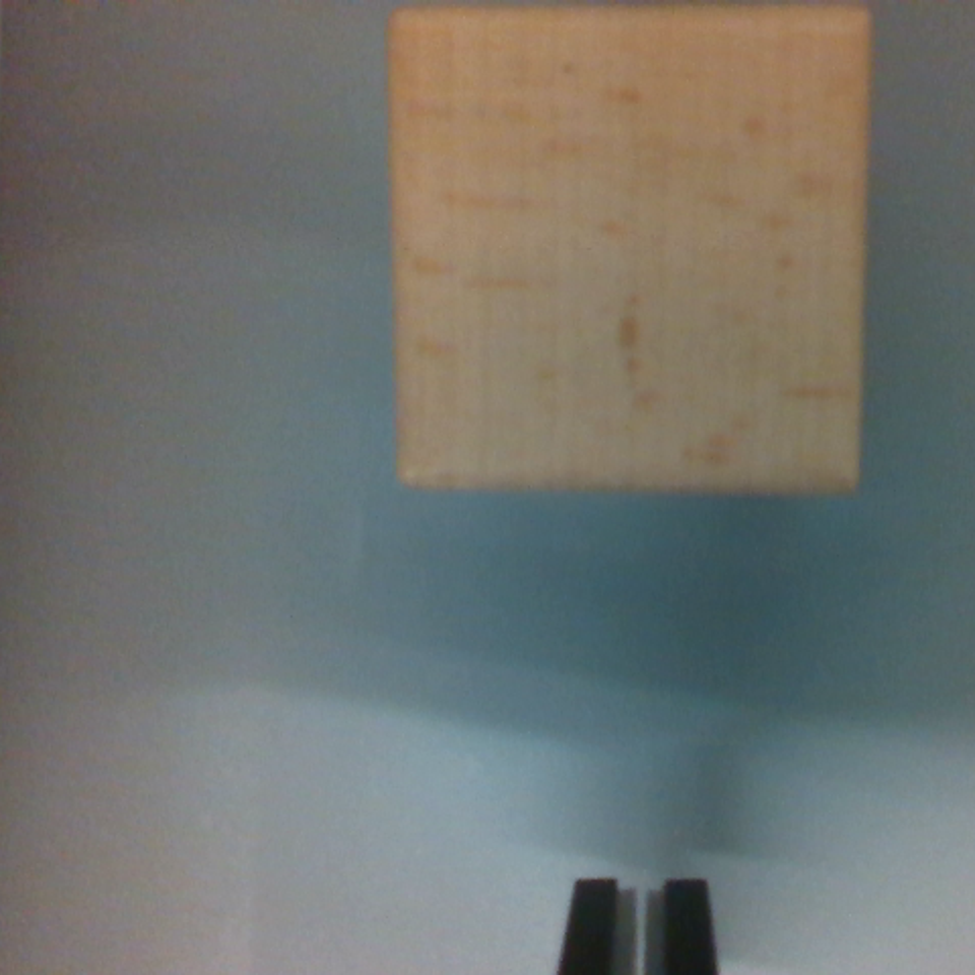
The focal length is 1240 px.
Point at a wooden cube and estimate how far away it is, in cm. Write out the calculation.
Pixel: (632, 248)
Edges: (393, 249), (866, 249)
Span in the image = 866 - 393 = 473 px
Real span: about 4.3 cm
Distance = focal length * real span / span in the image = 1240 * 4.3 / 473 = 11.3 cm
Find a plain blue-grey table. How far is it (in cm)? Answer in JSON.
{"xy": [169, 608], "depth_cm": 16.0}
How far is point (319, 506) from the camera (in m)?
0.159
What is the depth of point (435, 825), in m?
0.161
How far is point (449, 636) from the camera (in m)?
0.159
